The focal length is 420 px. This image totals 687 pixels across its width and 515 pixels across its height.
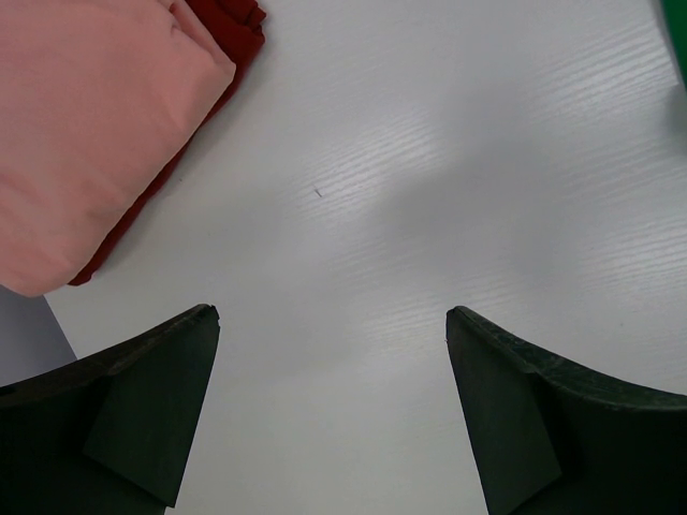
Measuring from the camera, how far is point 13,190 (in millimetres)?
277

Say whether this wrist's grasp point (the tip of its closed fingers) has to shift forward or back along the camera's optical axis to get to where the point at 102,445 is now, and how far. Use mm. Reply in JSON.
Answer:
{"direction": "back", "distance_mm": 69}

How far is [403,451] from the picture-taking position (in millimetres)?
332

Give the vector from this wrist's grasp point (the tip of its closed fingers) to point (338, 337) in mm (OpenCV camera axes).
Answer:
(0, 40, 169)

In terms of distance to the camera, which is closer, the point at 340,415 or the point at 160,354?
the point at 160,354

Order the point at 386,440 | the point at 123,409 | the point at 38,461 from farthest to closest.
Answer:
the point at 386,440 → the point at 123,409 → the point at 38,461

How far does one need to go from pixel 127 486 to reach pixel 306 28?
0.266 meters

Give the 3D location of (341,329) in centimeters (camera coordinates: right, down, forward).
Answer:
(-0.4, 5.0, 31.6)

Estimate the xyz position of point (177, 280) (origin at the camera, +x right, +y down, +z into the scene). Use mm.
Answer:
(-136, 14, 338)

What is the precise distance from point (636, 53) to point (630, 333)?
0.167 meters

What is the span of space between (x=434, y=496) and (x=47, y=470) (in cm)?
33.3

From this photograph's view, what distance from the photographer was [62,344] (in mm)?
399

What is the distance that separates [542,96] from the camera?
244mm

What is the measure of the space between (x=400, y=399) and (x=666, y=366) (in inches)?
6.96

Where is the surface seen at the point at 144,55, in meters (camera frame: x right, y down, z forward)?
(-0.115, -0.119, 0.237)

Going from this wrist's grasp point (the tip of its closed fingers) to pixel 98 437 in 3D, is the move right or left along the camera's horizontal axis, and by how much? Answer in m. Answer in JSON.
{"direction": "left", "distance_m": 0.041}

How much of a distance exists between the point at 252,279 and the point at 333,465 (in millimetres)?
171

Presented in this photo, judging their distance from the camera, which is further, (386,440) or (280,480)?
(280,480)

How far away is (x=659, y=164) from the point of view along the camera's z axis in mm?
239

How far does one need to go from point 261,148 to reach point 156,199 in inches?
3.84

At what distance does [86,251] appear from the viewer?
0.288 meters

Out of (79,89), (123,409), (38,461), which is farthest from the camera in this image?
(79,89)

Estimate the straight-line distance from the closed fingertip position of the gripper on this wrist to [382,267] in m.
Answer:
0.150

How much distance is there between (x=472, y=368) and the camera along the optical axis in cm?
11.7

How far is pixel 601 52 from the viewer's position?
0.761 feet

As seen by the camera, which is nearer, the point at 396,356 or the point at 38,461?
the point at 38,461

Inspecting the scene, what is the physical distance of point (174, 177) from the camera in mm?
315
